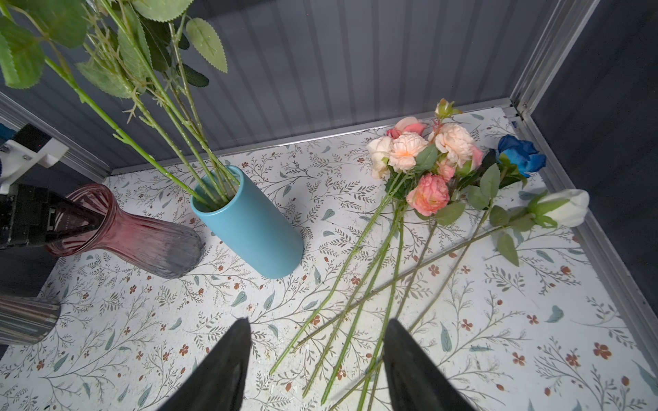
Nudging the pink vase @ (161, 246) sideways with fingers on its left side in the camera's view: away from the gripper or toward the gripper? toward the gripper
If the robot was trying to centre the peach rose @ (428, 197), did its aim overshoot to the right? no
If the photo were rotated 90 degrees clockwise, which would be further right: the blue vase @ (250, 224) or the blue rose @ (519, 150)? the blue rose
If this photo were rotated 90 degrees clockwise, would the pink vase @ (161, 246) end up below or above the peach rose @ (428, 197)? above
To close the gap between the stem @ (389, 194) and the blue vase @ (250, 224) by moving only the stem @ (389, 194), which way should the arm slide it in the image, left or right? left
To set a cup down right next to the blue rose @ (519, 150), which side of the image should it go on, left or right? right
